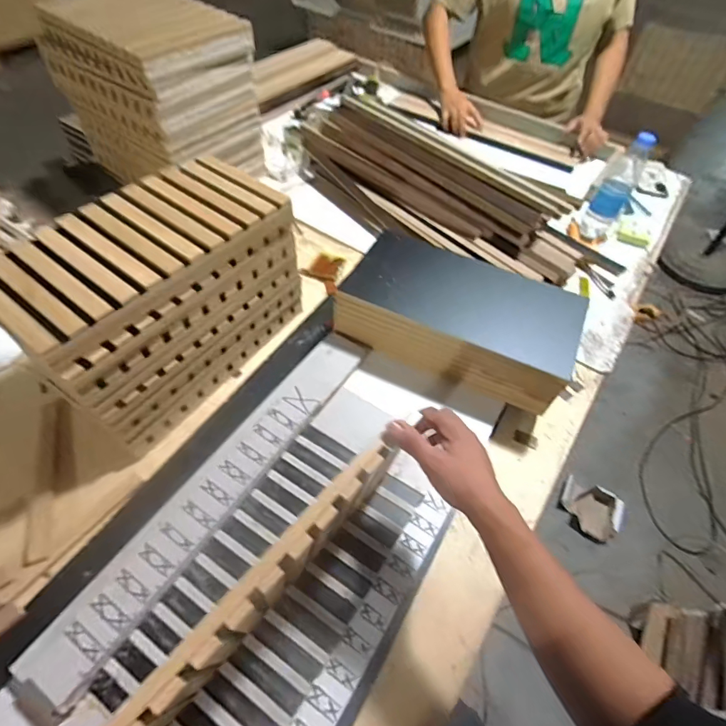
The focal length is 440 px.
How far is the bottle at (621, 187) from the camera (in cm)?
90.0
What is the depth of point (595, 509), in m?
1.397
